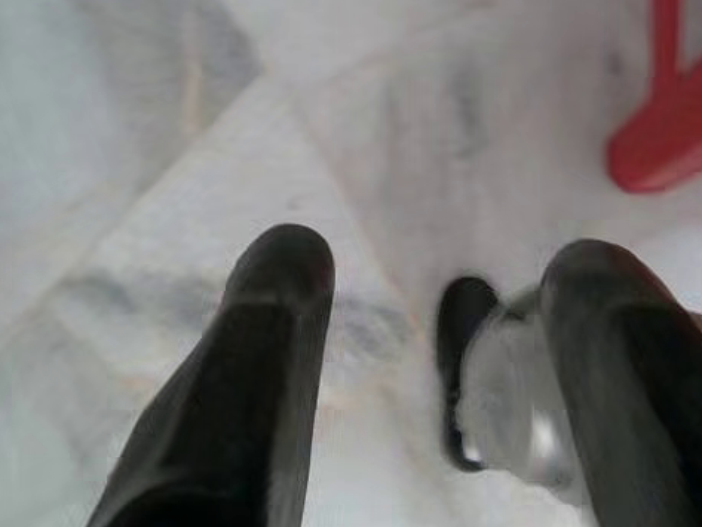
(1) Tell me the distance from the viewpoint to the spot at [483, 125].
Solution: About 0.639 metres.
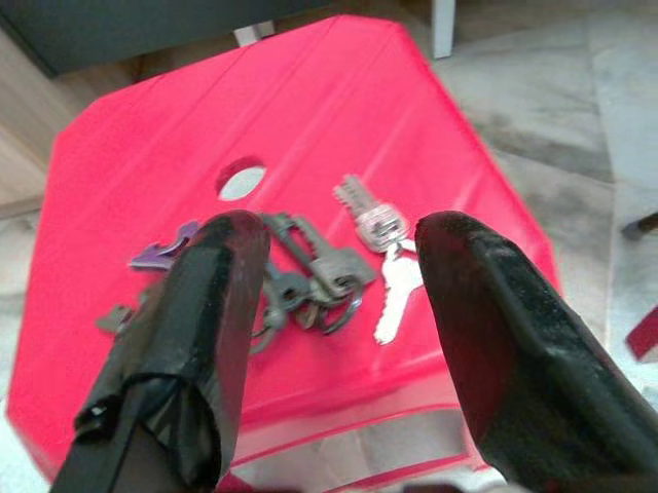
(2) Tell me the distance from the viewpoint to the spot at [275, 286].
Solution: About 0.176 metres.
